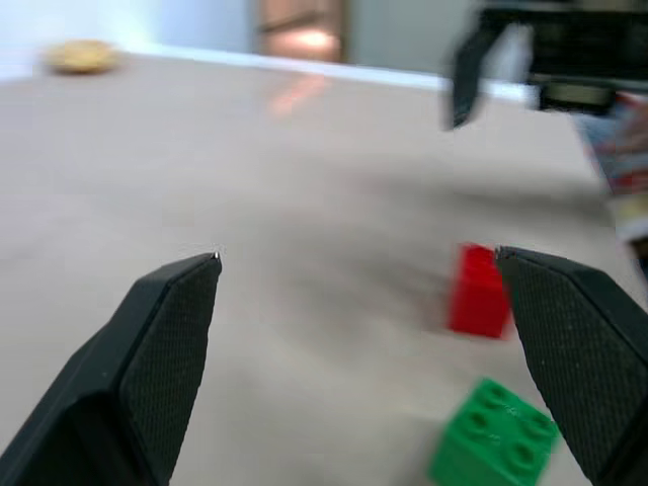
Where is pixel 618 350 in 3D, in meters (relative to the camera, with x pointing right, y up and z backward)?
(0.046, -0.017, -0.061)

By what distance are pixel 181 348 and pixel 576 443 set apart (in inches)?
2.92

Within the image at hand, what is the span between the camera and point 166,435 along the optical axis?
68 mm

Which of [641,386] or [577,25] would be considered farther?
[577,25]

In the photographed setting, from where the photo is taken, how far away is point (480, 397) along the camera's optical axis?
0.14 metres

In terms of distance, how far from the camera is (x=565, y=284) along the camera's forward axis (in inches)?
2.92

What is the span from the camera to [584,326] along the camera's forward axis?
69 mm

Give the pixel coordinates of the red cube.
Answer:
(478,292)

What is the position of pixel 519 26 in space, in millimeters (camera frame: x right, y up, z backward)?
(87, 97, -175)

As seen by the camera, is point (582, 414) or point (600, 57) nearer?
point (582, 414)

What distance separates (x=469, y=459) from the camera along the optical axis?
0.432 ft

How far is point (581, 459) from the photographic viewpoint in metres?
0.07

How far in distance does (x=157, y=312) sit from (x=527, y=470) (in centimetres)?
12.1

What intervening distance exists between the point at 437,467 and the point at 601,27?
189 millimetres

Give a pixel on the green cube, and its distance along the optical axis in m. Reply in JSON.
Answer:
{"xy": [497, 440], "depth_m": 0.132}

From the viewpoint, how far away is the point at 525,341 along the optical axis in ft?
0.29

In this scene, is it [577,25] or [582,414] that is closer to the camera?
[582,414]

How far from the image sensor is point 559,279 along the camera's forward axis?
76 mm
